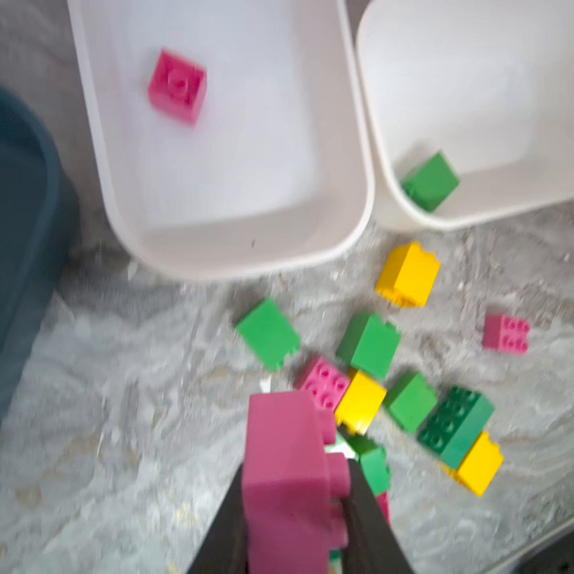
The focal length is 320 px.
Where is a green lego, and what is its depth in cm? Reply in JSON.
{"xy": [266, 329], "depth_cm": 22.8}
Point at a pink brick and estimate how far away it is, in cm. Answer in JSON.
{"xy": [505, 329], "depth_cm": 29.9}
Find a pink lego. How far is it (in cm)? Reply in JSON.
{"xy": [177, 90], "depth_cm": 22.3}
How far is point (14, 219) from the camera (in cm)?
21.2
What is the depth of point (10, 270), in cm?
21.1
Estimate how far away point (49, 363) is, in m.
0.219
